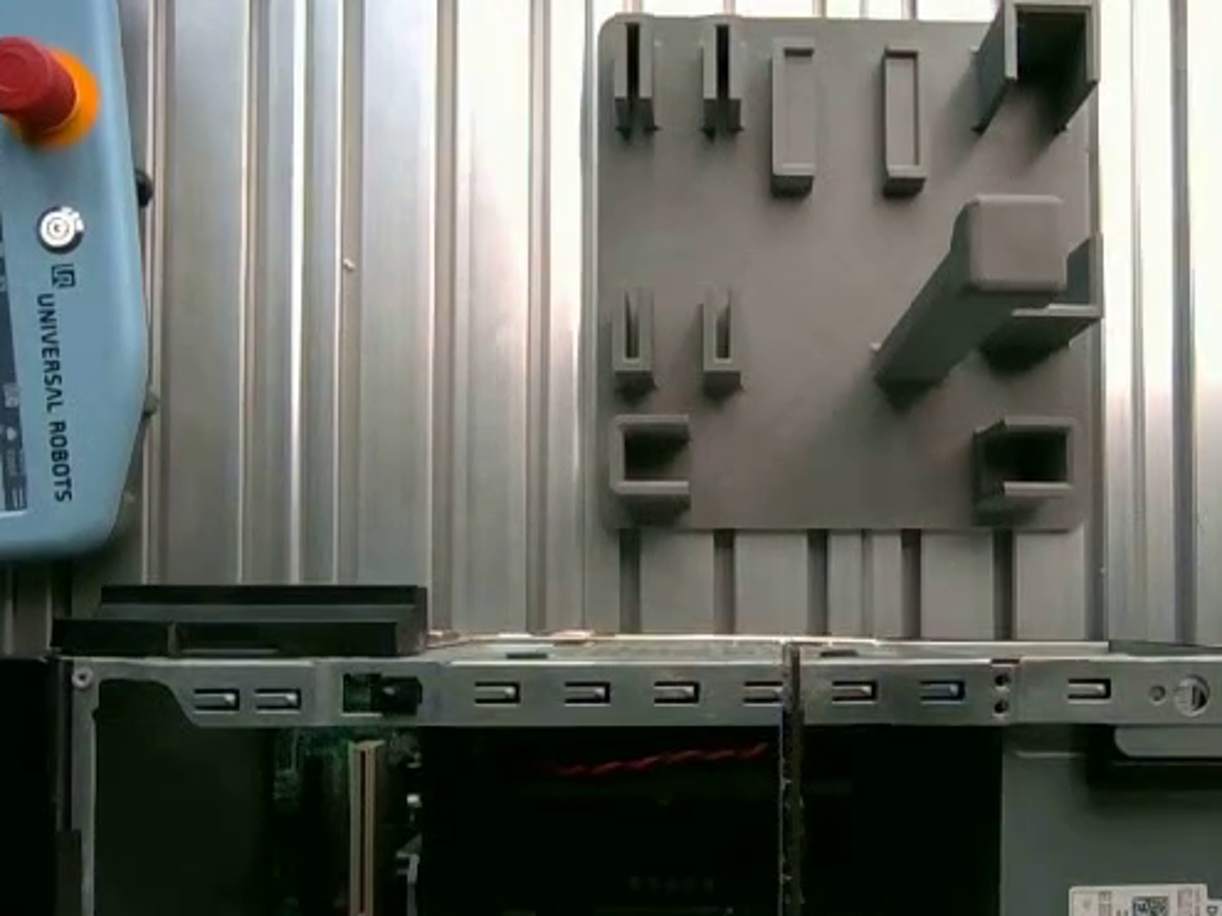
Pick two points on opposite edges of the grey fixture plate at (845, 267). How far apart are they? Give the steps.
Physical size ≈ 20.0 cm
Edges: (598, 272), (1097, 272)
Size in the image = 1097 - 598 = 499 px
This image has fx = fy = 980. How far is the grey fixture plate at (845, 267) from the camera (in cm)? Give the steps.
Depth = focal length × physical size / size in the image = 980 × 20.0 / 499 = 39.3 cm
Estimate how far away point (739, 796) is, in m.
0.398
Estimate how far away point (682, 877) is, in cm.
39.3
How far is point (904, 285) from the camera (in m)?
0.409
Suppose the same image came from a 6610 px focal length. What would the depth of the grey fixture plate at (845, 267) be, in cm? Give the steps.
Depth = focal length × physical size / size in the image = 6610 × 20.0 / 499 = 264.9 cm
